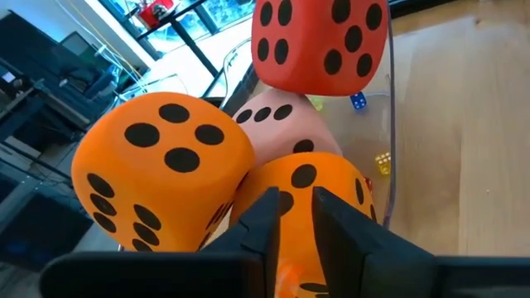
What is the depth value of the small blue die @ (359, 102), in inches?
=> I'd estimate 11.5 inches.
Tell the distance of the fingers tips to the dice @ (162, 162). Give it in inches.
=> Roughly 2.8 inches.
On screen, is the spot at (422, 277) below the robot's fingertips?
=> Yes.
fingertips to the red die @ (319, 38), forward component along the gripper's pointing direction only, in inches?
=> 3.6 inches along the approach axis.
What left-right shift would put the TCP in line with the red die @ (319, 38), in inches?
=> Estimate: 0.9 inches to the right.
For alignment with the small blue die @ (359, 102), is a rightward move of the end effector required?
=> yes
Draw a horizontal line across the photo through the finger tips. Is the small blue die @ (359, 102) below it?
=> No.
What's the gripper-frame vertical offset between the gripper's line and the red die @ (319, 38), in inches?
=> Go 2.6 inches up.
